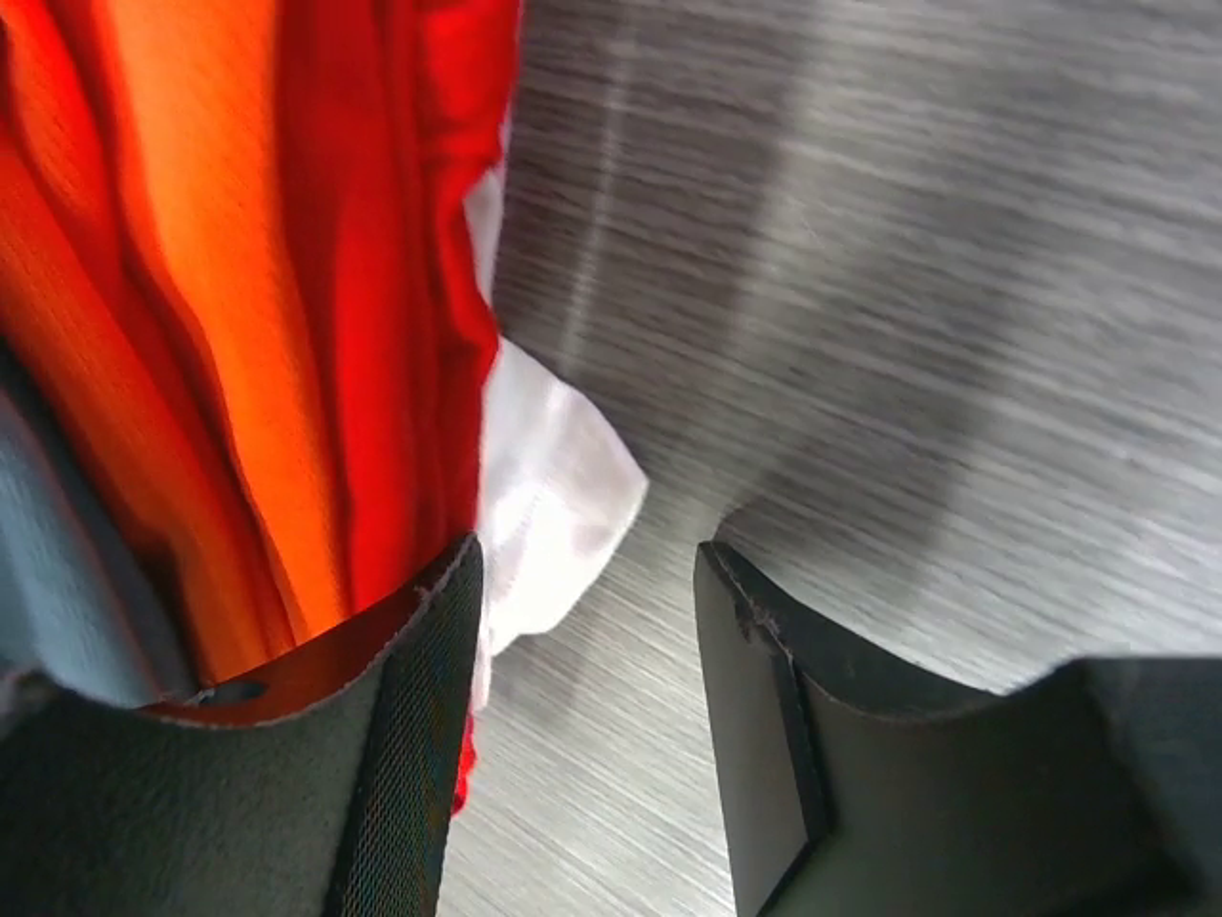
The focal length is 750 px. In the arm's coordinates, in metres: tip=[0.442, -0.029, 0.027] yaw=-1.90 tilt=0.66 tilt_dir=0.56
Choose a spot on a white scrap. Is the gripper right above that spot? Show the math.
White scrap: at (556, 488)
Where the gripper would land: (627, 525)
Offset right in the image ≈ -0.016 m
Offset up in the image ≈ 0.005 m
Image right, in the arm's axes = (cos(yaw), sin(yaw)) = (cos(-1.90), sin(-1.90)) = (-0.323, -0.946)
Image up, in the arm's axes = (-sin(yaw), cos(yaw)) = (0.946, -0.323)
Move = offset right × image right + offset up × image up = -0.016 × (-0.323, -0.946) + 0.005 × (0.946, -0.323) = (0.010, 0.014) m
Goal = tip + move = (0.442, -0.029) + (0.010, 0.014) = (0.452, -0.015) m
Length of the move = √(0.010² + 0.014²) = 0.017 m
Lined up (within 0.02 m)? 0.017 < 0.02, so yes
